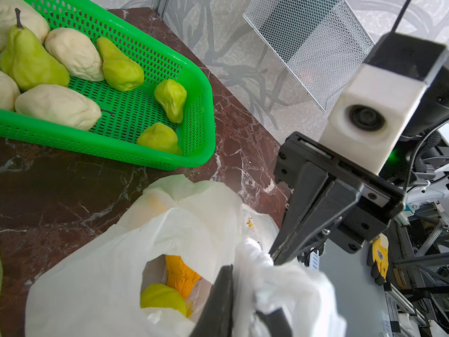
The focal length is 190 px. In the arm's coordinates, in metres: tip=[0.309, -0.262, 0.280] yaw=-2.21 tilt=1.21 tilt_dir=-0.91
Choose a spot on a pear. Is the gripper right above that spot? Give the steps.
Pear: at (162, 297)
Going straight down, the gripper lands at: (243, 274)
Offset right in the picture ~ 0.019 m (measured parallel to the ground, though from here the point appears left of the landing spot)
Offset up in the picture ~ 0.006 m (measured parallel to the ground, though from here the point appears below the landing spot)
Picture right, in the arm's axes = (cos(yaw), sin(yaw)) = (cos(-2.21), sin(-2.21)) = (-0.597, -0.803)
Picture up, in the arm's axes = (-sin(yaw), cos(yaw)) = (0.803, -0.597)
Move = offset right * picture right + offset up * picture up = 0.019 * (-0.597, -0.803) + 0.006 * (0.803, -0.597) = (-0.007, -0.019) m
New position = tip + move = (0.309, -0.262) + (-0.007, -0.019) = (0.302, -0.281) m
Length of the move = sqrt((-0.007)**2 + (-0.019)**2) = 0.02025 m
Lined up (within 0.02 m)? 0.02025 >= 0.02, so no
